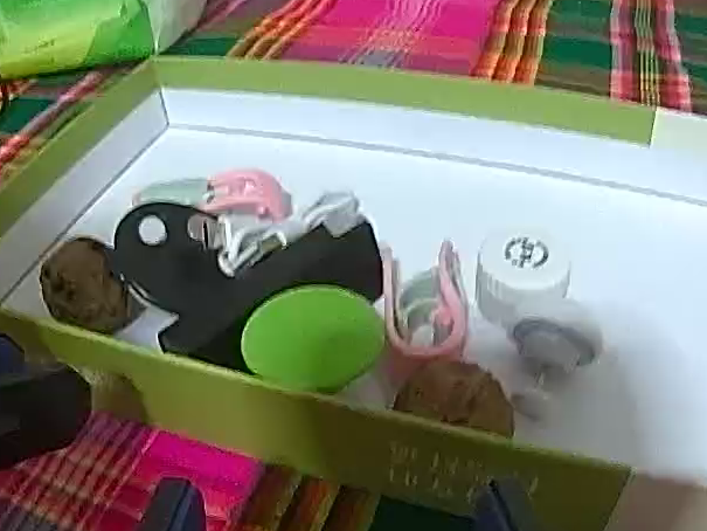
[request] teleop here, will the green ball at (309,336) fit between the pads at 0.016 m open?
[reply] No.
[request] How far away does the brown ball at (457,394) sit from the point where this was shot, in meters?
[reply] 0.162 m.
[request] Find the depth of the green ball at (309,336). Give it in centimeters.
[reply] 17.0 cm.
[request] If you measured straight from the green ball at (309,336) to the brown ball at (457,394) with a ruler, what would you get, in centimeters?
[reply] 3.7 cm.
